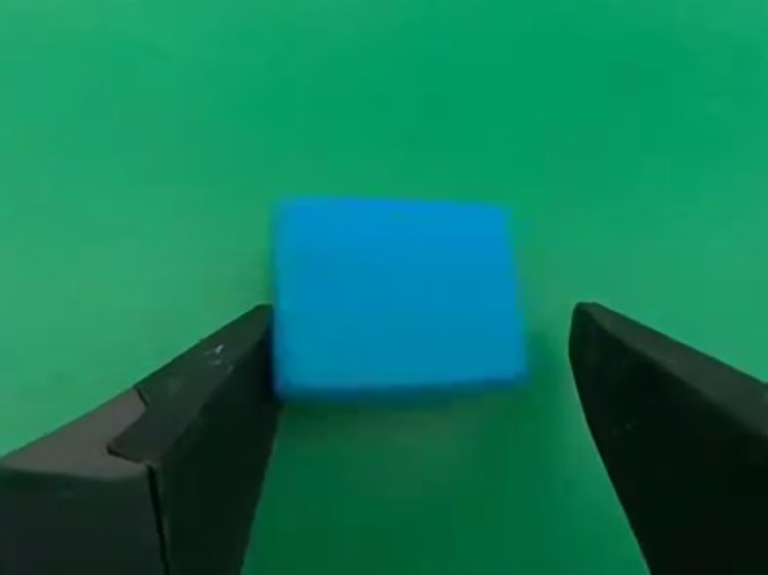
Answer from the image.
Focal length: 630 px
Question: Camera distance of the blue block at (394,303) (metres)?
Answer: The blue block at (394,303) sits about 0.099 metres away.

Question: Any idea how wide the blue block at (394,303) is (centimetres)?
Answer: Approximately 3.9 centimetres.

